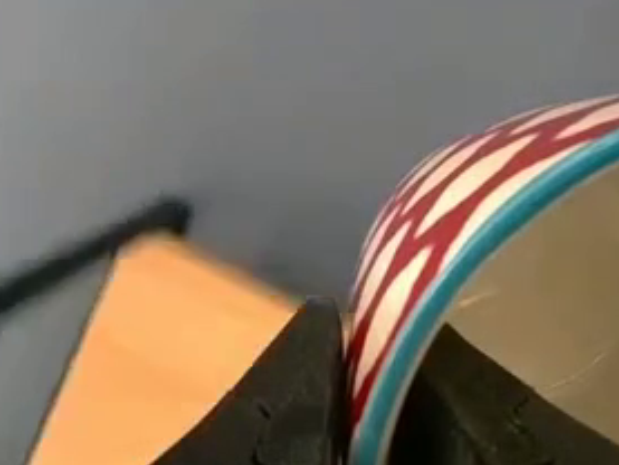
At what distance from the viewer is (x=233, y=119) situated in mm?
286

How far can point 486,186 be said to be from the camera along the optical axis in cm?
8.4

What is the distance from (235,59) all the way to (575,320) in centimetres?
18.5

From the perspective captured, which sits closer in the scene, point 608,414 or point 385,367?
point 385,367

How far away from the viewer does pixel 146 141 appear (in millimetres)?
292

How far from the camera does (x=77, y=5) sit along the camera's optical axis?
28.0cm

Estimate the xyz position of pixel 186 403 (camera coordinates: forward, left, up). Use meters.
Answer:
(0.264, 0.045, -0.062)

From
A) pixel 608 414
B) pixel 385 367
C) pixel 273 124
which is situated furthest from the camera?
pixel 273 124

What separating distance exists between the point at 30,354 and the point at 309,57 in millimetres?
184

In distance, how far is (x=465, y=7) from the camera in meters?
0.264

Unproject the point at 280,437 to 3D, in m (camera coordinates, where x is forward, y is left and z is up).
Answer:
(0.066, 0.003, -0.018)

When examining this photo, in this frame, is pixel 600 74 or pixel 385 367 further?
pixel 600 74

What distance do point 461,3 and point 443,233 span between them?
205 mm

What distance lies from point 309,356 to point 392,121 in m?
0.205

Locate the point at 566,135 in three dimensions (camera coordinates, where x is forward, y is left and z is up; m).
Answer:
(0.082, -0.029, 0.011)

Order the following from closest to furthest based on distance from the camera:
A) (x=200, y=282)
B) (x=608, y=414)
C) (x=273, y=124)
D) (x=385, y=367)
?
(x=385, y=367) < (x=608, y=414) < (x=200, y=282) < (x=273, y=124)

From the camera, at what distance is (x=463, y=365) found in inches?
3.22

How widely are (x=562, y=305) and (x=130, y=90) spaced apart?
20.6 cm

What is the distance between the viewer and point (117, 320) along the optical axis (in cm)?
25.9

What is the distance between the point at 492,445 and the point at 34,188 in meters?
0.276

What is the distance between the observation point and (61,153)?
0.297 metres

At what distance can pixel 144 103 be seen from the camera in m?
0.288

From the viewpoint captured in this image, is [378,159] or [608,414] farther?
[378,159]
